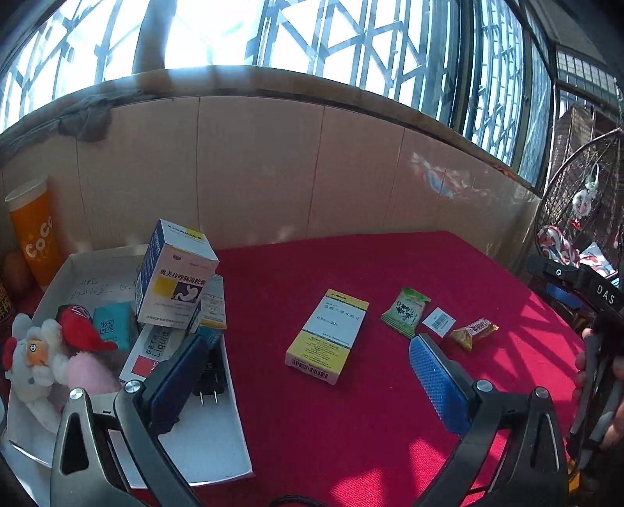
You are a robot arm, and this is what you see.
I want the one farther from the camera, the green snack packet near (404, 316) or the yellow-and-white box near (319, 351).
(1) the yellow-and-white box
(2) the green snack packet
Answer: (2)
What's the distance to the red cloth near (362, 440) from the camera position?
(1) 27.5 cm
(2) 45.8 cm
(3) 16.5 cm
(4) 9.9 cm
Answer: (3)
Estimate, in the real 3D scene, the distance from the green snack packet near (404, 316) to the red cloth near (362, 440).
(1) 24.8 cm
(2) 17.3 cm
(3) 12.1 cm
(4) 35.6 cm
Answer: (2)
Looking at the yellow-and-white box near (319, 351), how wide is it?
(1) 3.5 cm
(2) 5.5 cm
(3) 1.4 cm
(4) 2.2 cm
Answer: (2)
